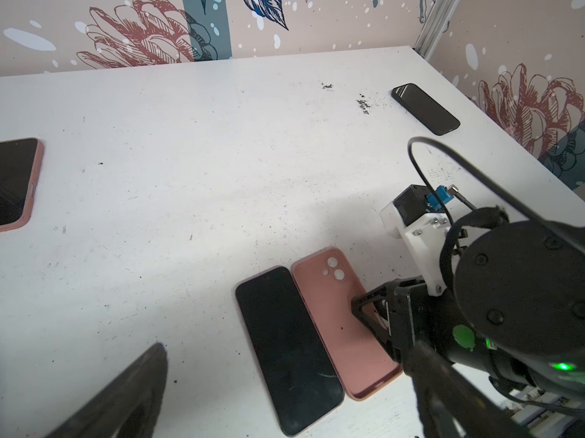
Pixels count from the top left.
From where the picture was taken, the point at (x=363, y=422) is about 0.251 m away.
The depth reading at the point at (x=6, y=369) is 0.232 m.
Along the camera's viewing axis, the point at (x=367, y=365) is 0.277 m out.
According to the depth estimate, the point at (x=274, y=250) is 0.333 m from the camera.
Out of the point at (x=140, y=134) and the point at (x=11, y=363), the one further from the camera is the point at (x=140, y=134).
